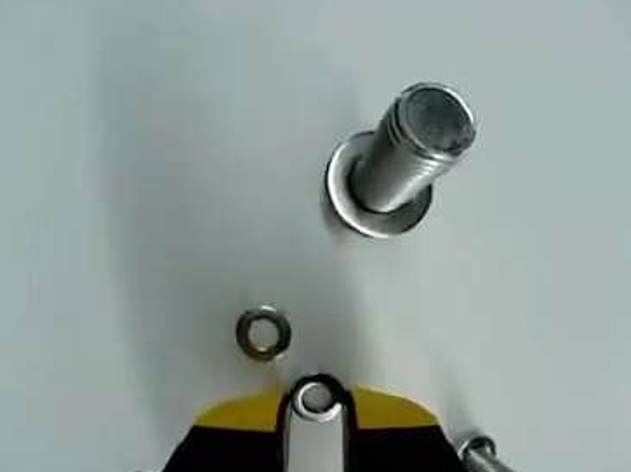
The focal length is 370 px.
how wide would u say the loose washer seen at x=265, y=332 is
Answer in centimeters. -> 2.0 centimeters
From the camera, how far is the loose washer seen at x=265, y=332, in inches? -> 4.9 inches
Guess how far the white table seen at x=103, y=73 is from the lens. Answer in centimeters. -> 13.7 centimeters
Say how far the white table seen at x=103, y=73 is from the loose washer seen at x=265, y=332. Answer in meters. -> 0.132 meters
